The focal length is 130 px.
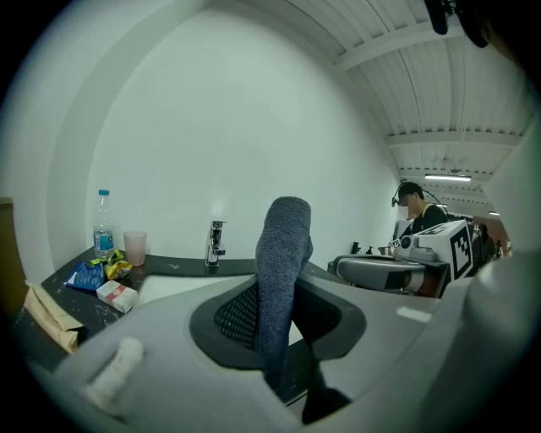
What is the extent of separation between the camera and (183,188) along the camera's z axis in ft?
1.328

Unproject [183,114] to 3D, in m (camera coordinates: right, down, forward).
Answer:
(-0.339, -0.386, 0.357)

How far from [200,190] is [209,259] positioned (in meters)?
0.256

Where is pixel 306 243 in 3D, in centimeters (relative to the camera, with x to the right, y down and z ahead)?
(2.7, 2.2, 9.7)

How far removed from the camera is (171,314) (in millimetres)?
41

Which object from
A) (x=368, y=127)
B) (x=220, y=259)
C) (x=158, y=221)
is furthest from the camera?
(x=368, y=127)

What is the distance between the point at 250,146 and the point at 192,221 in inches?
15.80

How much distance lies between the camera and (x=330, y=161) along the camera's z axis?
2.710 ft

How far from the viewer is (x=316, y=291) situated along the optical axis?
0.069m

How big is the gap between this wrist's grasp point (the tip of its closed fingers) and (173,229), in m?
0.465

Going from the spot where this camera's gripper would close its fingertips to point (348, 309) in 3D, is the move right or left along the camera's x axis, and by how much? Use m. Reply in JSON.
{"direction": "right", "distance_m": 0.029}

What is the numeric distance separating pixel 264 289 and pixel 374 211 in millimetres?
1933

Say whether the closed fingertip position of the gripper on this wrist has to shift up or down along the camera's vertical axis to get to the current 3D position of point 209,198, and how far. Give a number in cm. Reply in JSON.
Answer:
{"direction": "up", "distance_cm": 11.7}

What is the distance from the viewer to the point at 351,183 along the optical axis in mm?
1014

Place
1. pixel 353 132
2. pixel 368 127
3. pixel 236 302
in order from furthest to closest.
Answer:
1. pixel 368 127
2. pixel 353 132
3. pixel 236 302

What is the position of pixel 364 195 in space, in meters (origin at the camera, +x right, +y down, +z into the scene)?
(1.016, -0.208, 1.212)

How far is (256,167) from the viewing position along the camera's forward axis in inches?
21.86

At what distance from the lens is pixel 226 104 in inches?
17.31

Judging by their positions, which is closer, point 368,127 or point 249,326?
point 249,326

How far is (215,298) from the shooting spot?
2.38 inches

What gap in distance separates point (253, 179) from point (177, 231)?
14.71 inches

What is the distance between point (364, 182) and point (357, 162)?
26.2cm

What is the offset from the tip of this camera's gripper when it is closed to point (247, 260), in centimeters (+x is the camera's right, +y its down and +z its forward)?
(-12.0, 15.3, 44.7)

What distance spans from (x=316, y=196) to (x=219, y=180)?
1.902 feet

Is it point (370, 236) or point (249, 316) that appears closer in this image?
point (249, 316)

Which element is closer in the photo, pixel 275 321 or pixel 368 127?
pixel 275 321

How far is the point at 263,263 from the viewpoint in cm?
8.8
